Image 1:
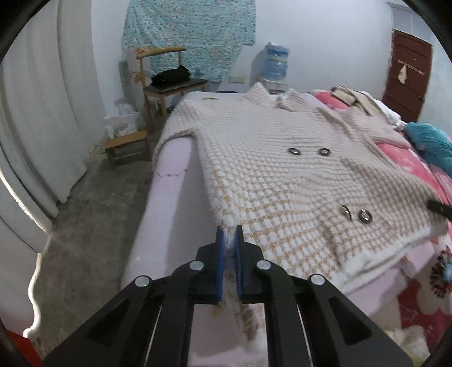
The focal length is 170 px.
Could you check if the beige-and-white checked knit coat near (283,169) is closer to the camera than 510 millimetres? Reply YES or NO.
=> YES.
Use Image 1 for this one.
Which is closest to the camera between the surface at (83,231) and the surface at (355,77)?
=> The surface at (83,231).
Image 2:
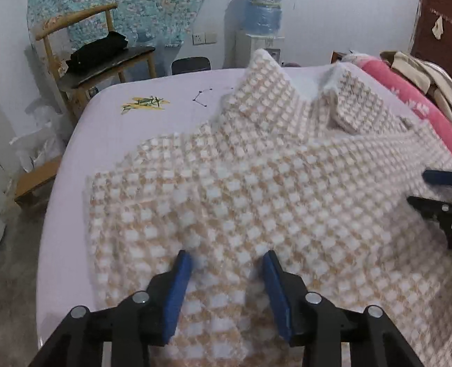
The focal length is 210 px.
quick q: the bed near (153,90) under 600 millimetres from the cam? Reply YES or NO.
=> YES.
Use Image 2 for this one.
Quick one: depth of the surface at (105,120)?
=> 238 millimetres.
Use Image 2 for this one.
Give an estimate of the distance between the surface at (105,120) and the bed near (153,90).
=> 91 millimetres.
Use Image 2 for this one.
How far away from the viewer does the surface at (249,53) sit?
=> 1213 millimetres.
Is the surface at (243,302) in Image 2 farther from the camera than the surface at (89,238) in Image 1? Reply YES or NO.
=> NO.
